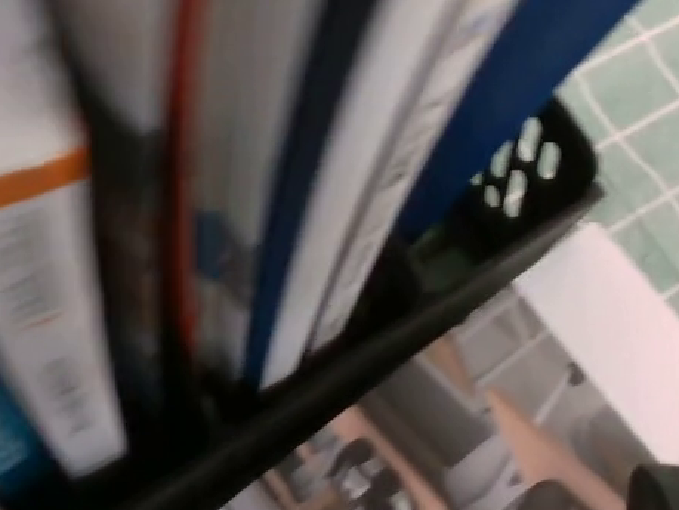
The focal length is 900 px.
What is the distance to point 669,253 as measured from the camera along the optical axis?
1.412 feet

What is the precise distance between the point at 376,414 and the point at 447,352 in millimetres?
37

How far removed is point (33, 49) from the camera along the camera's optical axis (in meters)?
0.11

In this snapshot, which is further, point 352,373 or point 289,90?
point 352,373

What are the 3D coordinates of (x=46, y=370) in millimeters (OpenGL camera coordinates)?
(-56, -22, -172)

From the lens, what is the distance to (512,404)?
34.4 cm

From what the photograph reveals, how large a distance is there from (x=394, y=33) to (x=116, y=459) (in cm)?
18.7

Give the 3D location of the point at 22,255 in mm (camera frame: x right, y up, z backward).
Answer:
(-45, 0, -129)

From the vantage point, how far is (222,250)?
20.0 centimetres

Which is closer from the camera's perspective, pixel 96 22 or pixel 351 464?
pixel 96 22

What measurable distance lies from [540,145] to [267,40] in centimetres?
24.1

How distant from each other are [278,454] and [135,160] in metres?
0.19

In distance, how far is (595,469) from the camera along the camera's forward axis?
1.118 ft

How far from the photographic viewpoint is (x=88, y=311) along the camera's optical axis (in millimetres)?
159

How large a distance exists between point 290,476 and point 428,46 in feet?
0.70

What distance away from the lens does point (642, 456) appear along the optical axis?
1.141 ft

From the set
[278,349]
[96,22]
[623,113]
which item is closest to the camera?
[96,22]

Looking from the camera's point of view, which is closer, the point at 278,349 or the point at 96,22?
the point at 96,22

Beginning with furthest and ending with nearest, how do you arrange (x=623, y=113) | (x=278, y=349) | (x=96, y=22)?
(x=623, y=113)
(x=278, y=349)
(x=96, y=22)

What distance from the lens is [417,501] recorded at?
323mm

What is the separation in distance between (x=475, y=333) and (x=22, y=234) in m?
0.24

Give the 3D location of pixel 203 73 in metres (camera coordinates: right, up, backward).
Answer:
(-0.021, 0.028, -0.142)

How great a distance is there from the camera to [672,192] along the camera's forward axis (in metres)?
0.45
